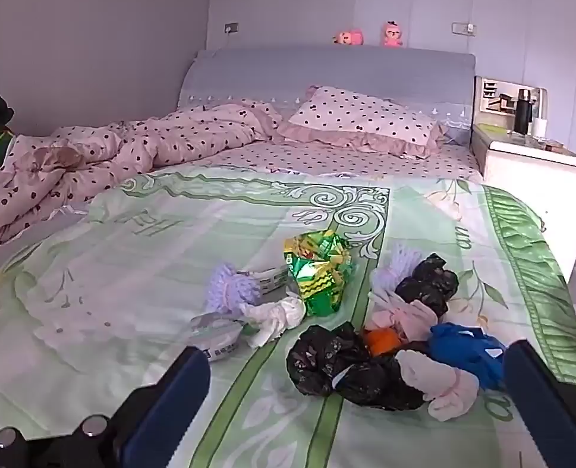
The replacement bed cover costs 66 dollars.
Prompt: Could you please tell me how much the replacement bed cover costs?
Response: The replacement bed cover costs 66 dollars.

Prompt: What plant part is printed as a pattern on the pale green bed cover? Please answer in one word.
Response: Leaves

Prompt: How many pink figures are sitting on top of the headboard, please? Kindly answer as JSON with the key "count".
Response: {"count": 2}

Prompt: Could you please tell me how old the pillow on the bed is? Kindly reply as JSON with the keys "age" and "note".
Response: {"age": null, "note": "The pillow's age can't be told from the photo."}

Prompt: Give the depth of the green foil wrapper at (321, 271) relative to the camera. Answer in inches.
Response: 16.5 inches.

